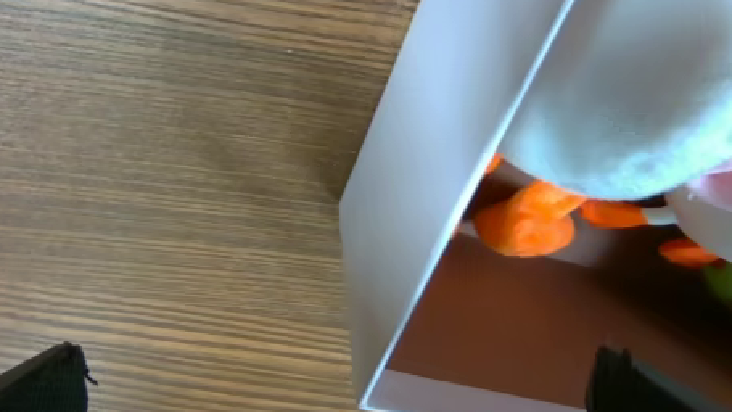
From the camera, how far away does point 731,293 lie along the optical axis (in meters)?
0.177

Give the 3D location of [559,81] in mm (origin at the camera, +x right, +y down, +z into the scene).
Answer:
(41, -27, 112)

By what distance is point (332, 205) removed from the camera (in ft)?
0.660

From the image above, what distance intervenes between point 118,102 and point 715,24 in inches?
6.60

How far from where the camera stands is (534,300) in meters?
0.191

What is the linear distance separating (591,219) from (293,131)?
0.107m

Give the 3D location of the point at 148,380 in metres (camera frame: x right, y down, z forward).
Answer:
(-0.103, 0.083, 0.245)

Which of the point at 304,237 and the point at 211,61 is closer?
the point at 211,61

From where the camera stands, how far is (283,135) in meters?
0.184

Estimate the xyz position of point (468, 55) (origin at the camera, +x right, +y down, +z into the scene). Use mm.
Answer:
(23, -34, 119)

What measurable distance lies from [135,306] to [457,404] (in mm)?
149

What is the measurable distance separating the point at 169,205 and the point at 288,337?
0.082m

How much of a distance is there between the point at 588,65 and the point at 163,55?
12.7cm

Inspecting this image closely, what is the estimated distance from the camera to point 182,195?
19.4cm

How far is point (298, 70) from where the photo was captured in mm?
172

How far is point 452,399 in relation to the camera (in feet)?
0.451

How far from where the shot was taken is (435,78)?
13.5 centimetres

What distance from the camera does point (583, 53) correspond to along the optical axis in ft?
0.357

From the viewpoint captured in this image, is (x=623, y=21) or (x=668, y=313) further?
(x=668, y=313)

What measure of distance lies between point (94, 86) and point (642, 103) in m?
0.161

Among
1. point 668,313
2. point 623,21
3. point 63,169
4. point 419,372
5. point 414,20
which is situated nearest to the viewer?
point 623,21

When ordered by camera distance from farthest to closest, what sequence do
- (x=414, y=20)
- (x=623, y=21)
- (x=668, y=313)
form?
(x=668, y=313), (x=414, y=20), (x=623, y=21)

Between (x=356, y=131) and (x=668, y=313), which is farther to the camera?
(x=668, y=313)
